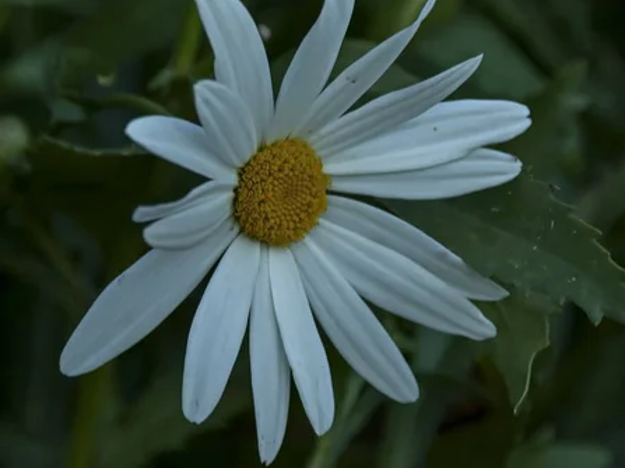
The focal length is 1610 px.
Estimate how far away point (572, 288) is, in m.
0.24
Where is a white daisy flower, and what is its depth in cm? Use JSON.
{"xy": [299, 217], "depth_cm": 23.6}
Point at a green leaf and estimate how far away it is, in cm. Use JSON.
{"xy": [532, 247], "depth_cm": 24.5}
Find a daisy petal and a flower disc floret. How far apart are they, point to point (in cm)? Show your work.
Daisy petal: at (434, 137), depth ≈ 23.3 cm
Flower disc floret: at (281, 193), depth ≈ 23.1 cm
Difference in the image plane ≈ 2.3 cm
Depth difference = 23.3 − 23.1 = 0.2 cm
Total distance = √(difference in the image plane² + depth difference²) = √(2.3² + 0.2²) = 2.3 cm
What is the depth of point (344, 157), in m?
0.24
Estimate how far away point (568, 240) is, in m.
0.24
